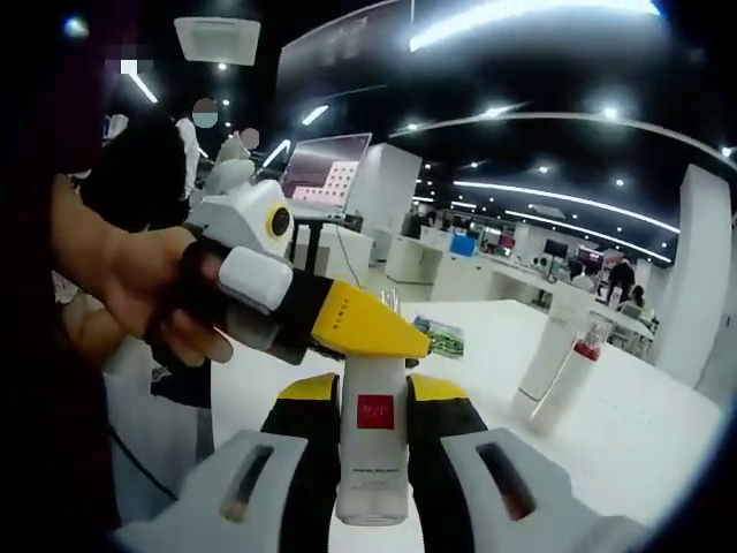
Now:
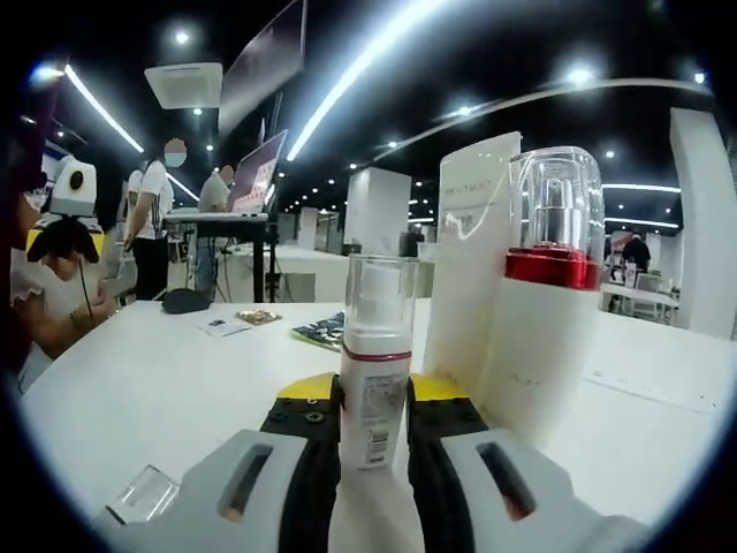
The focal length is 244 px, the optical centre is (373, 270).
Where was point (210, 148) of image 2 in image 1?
[226, 102]
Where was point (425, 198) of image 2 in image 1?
[430, 180]
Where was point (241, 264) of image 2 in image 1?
hidden
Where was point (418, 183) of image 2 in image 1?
[427, 165]
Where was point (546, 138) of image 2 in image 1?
[563, 153]
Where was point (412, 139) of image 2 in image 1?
[432, 126]
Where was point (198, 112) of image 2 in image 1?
[223, 67]
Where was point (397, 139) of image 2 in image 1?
[418, 123]
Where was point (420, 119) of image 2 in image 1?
[447, 109]
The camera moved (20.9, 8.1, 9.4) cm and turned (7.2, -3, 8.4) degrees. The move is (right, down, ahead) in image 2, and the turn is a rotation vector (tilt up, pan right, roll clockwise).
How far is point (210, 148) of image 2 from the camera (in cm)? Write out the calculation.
Match in image 1: (226, 102)
Lens distortion: too large to triangulate
Depth: about 325.3 cm
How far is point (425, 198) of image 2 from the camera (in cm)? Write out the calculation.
Match in image 1: (430, 180)
Lens distortion: small
Corrected for the turn = (430, 180) rotated by (-7.2, 3, -8.4) degrees = (430, 205)
Parallax in y = 205 - 198 = 7 px, too small to triangulate
Depth: about 535.8 cm
